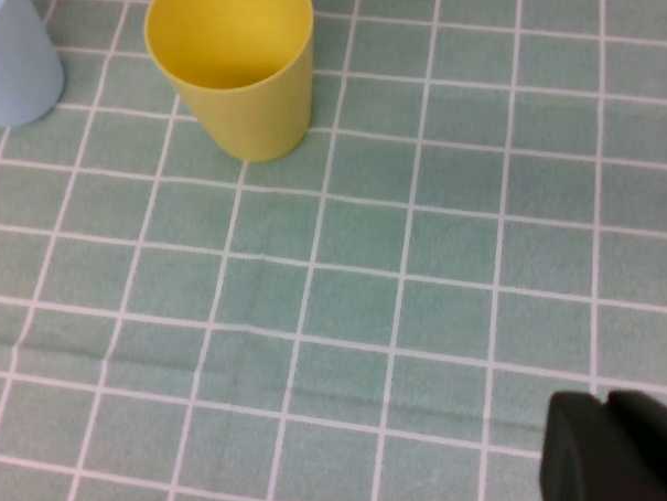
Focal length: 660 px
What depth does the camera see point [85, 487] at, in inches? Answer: 12.9 inches
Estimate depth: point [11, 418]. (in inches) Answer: 13.4 inches
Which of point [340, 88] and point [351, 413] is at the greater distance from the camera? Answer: point [340, 88]
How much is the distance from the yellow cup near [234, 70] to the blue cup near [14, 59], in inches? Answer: 4.5 inches
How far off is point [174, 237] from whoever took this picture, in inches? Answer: 14.5 inches
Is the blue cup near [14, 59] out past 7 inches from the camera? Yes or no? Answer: yes
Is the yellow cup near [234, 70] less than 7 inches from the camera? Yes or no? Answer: no
